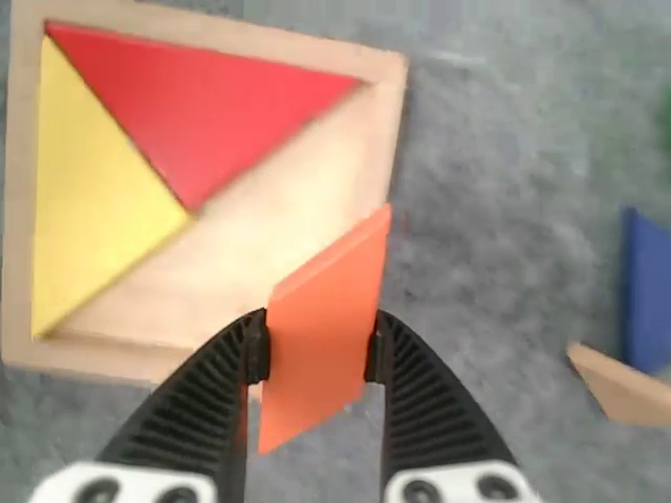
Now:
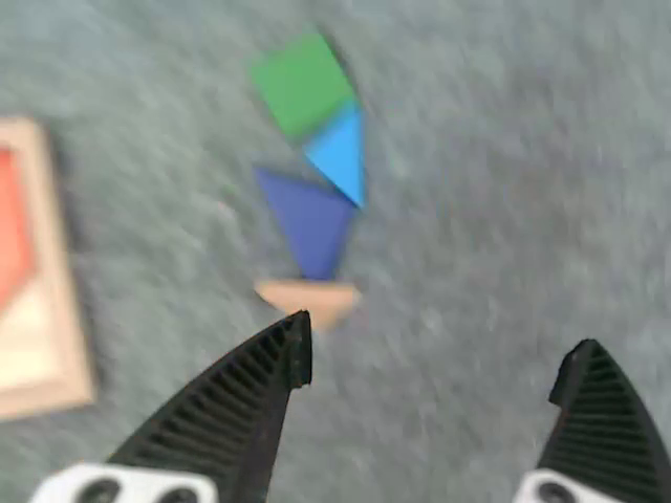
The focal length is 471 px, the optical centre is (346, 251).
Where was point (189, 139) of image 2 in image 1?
[570, 147]
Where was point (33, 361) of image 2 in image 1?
hidden
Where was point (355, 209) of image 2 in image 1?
out of view
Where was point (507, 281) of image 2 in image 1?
out of view
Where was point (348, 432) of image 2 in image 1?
out of view
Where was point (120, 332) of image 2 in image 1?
hidden
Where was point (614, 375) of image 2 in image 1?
on the gripper
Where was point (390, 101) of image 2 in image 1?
out of view
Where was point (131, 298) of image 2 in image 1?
[429, 304]
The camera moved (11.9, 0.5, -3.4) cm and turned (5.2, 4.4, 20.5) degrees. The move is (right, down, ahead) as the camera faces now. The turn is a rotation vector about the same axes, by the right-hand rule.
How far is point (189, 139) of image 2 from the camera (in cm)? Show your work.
In image 1: (570, 147)
Lens distortion: small
Without the rotation = (570, 147) rotated by (-5.2, -4.4, -20.5) degrees = (483, 131)
Parallax in x = 483 − 189 = 294 px
Pixels from centre = 483 − 346 = 137 px
Depth = (focal length × move right − pixels from centre × move ahead) / parallax = (471 × 11.9 − 137 × (-3.4)) / 294 = (5604.9 − (-465.8)) / 294 = 6070.7 / 294 = 20.6 cm
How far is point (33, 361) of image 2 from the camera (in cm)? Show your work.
In image 1: hidden, so can't triangulate
Depth by eye ≈ 20.0 cm
